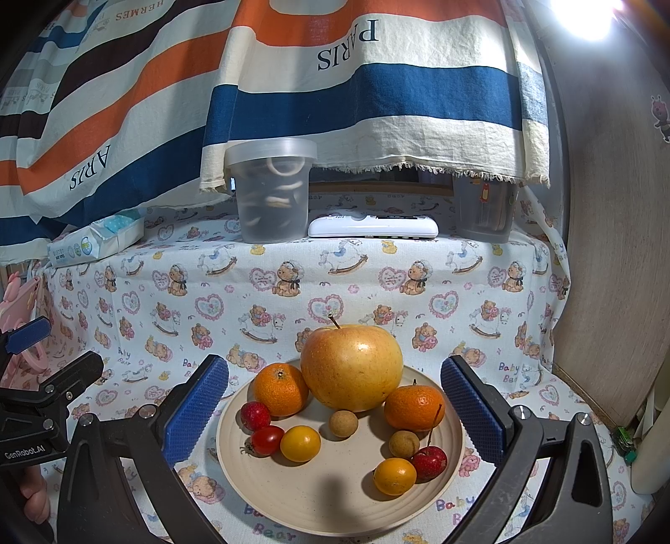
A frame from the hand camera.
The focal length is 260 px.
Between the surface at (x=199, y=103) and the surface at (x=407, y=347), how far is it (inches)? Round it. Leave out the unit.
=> 16
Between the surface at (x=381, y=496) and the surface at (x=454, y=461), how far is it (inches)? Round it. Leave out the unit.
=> 2
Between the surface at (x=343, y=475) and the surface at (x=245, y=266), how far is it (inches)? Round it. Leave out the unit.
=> 8
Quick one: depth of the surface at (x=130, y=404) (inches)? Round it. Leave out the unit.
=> 8
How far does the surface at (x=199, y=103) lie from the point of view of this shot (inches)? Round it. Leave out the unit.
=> 9
